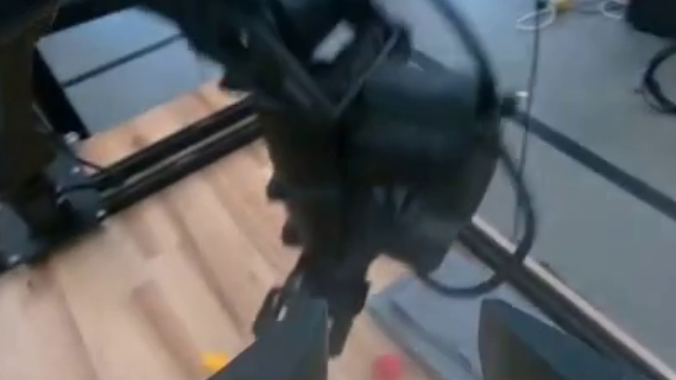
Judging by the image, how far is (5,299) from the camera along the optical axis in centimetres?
63.8

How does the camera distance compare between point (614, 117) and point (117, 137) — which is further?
point (614, 117)

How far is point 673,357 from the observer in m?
1.31

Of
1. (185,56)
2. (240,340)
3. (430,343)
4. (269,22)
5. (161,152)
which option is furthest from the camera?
(185,56)

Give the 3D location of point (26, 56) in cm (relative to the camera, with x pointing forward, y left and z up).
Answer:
(45.9, 25.3, 10.8)

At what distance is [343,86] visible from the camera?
26.2cm

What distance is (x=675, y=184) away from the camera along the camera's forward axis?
169.7 centimetres

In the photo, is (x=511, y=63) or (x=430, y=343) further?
(x=511, y=63)

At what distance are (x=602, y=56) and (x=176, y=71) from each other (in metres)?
1.86

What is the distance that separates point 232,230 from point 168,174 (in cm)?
14.0

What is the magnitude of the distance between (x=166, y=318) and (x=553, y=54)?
6.981 ft

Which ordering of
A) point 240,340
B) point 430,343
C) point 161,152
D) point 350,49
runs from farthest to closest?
point 161,152 → point 240,340 → point 430,343 → point 350,49

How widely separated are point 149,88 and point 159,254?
203.5 cm

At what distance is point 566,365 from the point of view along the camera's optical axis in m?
0.07

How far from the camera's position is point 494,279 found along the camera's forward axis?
0.55 m

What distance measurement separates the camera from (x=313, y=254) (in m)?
0.35

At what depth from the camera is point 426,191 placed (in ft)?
0.91

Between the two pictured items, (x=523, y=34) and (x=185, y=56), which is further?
(x=185, y=56)

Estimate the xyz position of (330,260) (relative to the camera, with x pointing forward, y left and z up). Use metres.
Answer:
(0.351, 0.005, -0.046)

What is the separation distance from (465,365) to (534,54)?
2074 mm

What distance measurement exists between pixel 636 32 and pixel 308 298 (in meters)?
2.44

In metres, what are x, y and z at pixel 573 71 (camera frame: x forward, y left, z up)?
(2.176, -0.942, 0.470)

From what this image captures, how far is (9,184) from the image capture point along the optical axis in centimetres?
60.5
